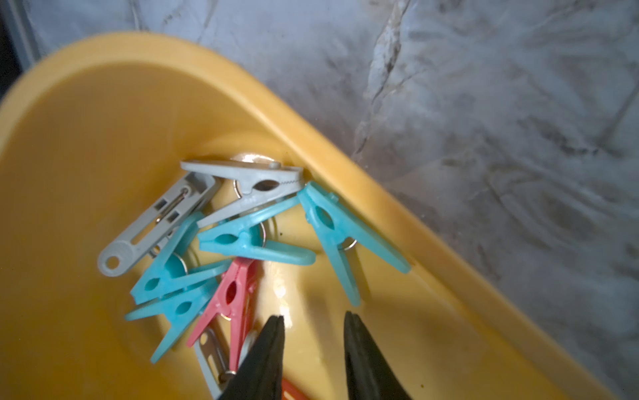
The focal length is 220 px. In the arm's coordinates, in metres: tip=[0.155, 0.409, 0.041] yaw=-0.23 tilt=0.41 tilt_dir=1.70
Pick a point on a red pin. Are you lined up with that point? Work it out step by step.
Red pin: at (232, 301)
Going straight down, the gripper lands at: (322, 303)
Gap right in the picture ≈ -0.043 m
Gap up in the picture ≈ 0.002 m
Picture right, in the arm's axes = (cos(yaw), sin(yaw)) = (cos(-0.23), sin(-0.23)) = (0.974, -0.228)
Picture up, in the arm's axes = (-sin(yaw), cos(yaw)) = (0.228, 0.974)
Move = gap right × picture right + gap up × picture up = -0.043 × (0.974, -0.228) + 0.002 × (0.228, 0.974) = (-0.041, 0.012) m
New position = tip + move = (0.155, 0.409) + (-0.041, 0.012) = (0.114, 0.421) m
Distance to move = √((-0.041)² + 0.012²) = 0.043 m
Lined up (within 0.02 m)? 0.043 ≥ 0.02, so no
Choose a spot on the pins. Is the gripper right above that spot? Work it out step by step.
Pins: at (242, 238)
Going straight down, the gripper lands at: (322, 303)
Gap right in the picture ≈ -0.035 m
Gap up in the picture ≈ 0.032 m
Picture right, in the arm's axes = (cos(yaw), sin(yaw)) = (cos(-0.23), sin(-0.23)) = (0.974, -0.228)
Picture up, in the arm's axes = (-sin(yaw), cos(yaw)) = (0.228, 0.974)
Move = gap right × picture right + gap up × picture up = -0.035 × (0.974, -0.228) + 0.032 × (0.228, 0.974) = (-0.027, 0.039) m
New position = tip + move = (0.155, 0.409) + (-0.027, 0.039) = (0.128, 0.448) m
Distance to move = √((-0.027)² + 0.039²) = 0.047 m
Lined up (within 0.02 m)? 0.047 ≥ 0.02, so no
